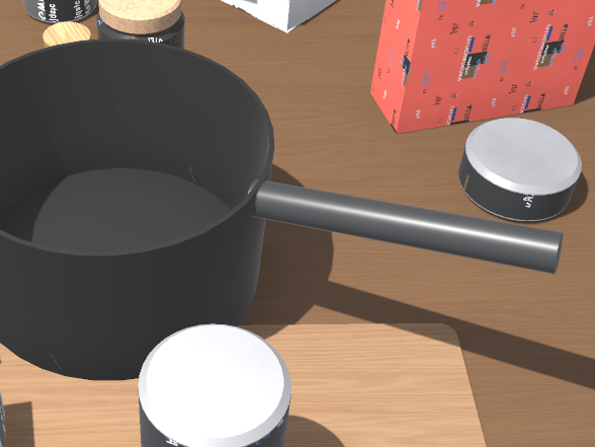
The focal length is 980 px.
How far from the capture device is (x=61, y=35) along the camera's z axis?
797mm

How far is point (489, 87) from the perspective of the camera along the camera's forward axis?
78.7 cm

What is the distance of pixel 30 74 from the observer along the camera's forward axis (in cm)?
63.8

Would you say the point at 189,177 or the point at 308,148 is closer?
the point at 189,177

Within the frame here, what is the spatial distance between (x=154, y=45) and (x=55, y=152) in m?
0.112

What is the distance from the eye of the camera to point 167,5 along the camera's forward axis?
664 mm

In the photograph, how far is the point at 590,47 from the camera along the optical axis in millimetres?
793

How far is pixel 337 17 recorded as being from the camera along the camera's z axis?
2.961ft

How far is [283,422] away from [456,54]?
1.255 feet

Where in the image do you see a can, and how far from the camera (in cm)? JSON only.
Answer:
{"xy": [214, 405], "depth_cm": 45.6}

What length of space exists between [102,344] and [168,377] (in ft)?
0.372

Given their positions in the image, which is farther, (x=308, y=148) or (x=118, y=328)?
(x=308, y=148)

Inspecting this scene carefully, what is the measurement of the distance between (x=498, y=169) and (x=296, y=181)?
5.80 inches

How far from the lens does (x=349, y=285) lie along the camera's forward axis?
669 millimetres

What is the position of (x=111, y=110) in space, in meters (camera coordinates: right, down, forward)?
(-0.132, -0.080, 0.687)

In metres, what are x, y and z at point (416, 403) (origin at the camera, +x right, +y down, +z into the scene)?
(0.072, 0.110, 0.602)

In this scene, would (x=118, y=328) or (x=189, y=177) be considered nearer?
(x=118, y=328)

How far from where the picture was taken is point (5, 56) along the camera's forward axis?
0.821m
